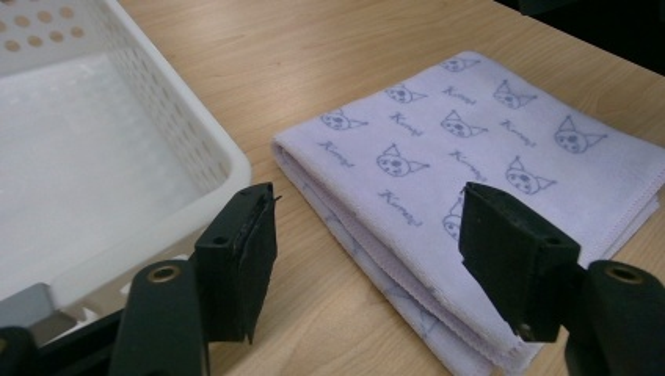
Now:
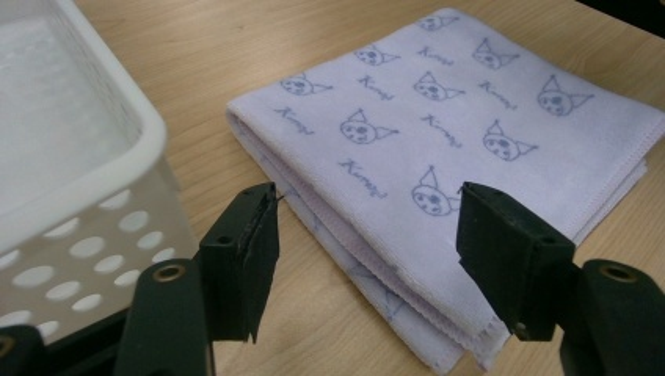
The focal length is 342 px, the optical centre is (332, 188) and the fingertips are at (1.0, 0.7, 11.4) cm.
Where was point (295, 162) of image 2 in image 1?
[340, 192]
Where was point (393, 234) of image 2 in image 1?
[429, 259]
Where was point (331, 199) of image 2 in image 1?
[373, 226]
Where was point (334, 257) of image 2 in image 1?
[372, 278]
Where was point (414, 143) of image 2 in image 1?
[444, 176]
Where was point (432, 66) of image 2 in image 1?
[456, 105]
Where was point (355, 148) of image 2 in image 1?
[391, 180]
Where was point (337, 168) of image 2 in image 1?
[377, 198]
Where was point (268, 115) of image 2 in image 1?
[313, 148]
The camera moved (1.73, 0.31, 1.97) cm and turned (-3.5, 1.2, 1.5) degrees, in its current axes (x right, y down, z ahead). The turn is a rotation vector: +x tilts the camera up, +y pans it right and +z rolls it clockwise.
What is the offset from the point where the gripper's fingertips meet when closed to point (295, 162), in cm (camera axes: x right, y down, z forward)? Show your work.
In image 1: (340, 192)
Lens distortion: small
With the camera's turn undone = (340, 192) rotated by (3.5, -1.2, -1.5) degrees = (333, 171)
Disparity in x = 333 - 295 = 38 px
Pixels from centre = 333 - 332 = 1 px
Depth = (focal length × move right - pixels from centre × move ahead) / disparity = (342 × 1.73 - 1 × 1.97) / 38 = (591.66 - 1.97) / 38 = 589.69 / 38 = 15.5 cm
Right of the camera = (x - centre x) × depth / focal length = (295 - 332) × 15.5 / 342 = -1.7 cm
Down from the camera = (y - centre y) × depth / focal length = (162 - 188) × 15.5 / 342 = -1.2 cm
From the fingertips = (right, down, depth) - fingertips = (-1.7, -1.2, 15.5) - (1.0, 0.7, 11.4) = (-2.7, -1.9, 4.1) cm
Between the fingers? no
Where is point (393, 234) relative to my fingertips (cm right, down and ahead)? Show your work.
In image 1: (429, 259)
Lens distortion: small
With the camera's turn undone = (429, 259) rotated by (3.5, -1.2, -1.5) degrees = (422, 235)
Disparity in x = 422 - 393 = 29 px
Pixels from centre = 422 - 332 = 90 px
Depth = (focal length × move right - pixels from centre × move ahead) / disparity = (342 × 1.73 - 90 × 1.97) / 29 = (591.66 - 177.3) / 29 = 414.36 / 29 = 14.3 cm
Right of the camera = (x - centre x) × depth / focal length = (393 - 332) × 14.3 / 342 = 2.6 cm
Down from the camera = (y - centre y) × depth / focal length = (234 - 188) × 14.3 / 342 = 1.9 cm
From the fingertips = (right, down, depth) - fingertips = (2.6, 1.9, 14.3) - (1.0, 0.7, 11.4) = (1.6, 1.2, 2.9) cm
Between the fingers? no
